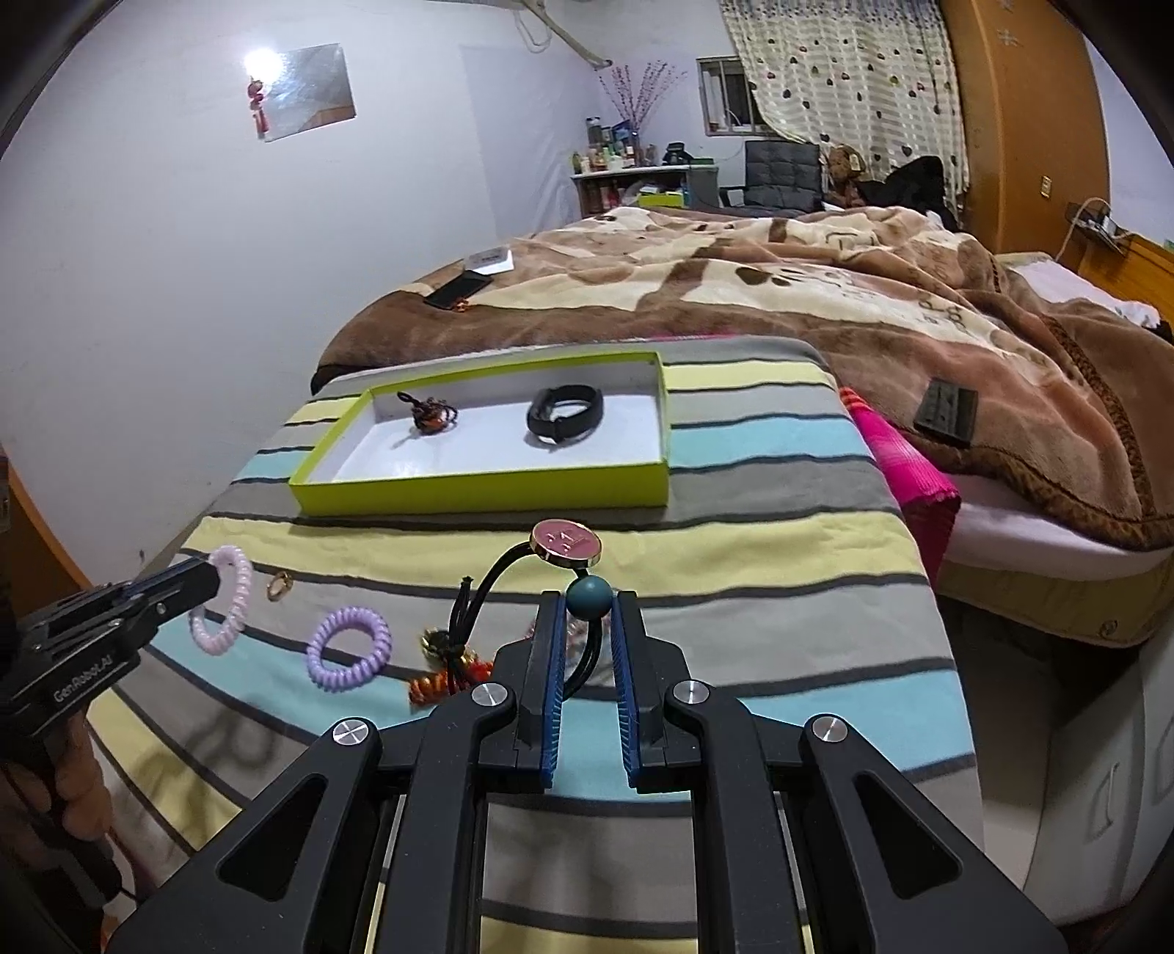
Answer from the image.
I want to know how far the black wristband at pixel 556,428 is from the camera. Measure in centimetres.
32
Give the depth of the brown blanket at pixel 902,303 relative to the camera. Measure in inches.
25
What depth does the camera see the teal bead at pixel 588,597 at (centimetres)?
12
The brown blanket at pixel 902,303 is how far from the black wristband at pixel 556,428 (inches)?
30
